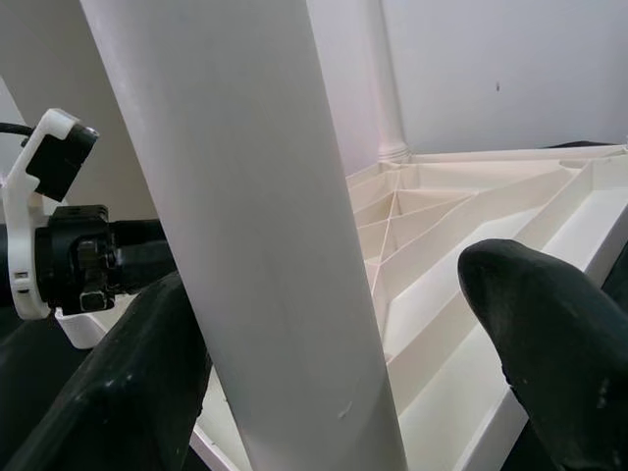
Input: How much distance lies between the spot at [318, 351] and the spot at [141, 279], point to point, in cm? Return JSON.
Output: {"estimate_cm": 17.2}
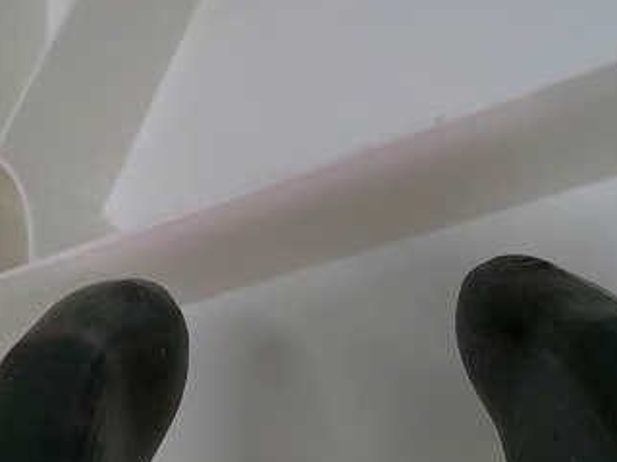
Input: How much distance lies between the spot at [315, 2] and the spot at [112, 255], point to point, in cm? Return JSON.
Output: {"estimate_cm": 8.8}
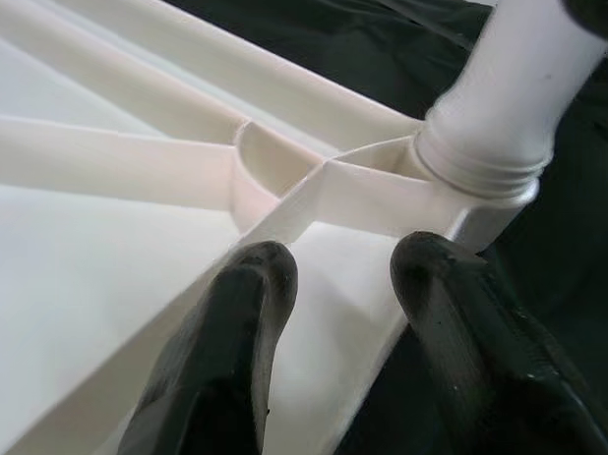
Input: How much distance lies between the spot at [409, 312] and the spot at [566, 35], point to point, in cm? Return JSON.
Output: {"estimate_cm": 10.5}
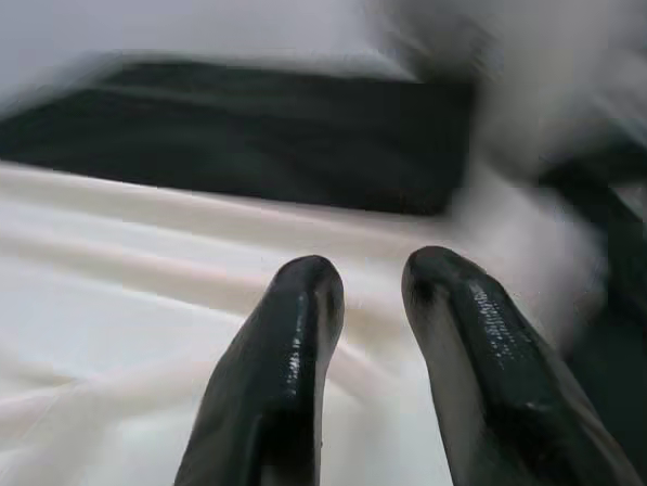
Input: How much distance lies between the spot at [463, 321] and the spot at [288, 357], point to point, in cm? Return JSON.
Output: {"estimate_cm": 2.6}
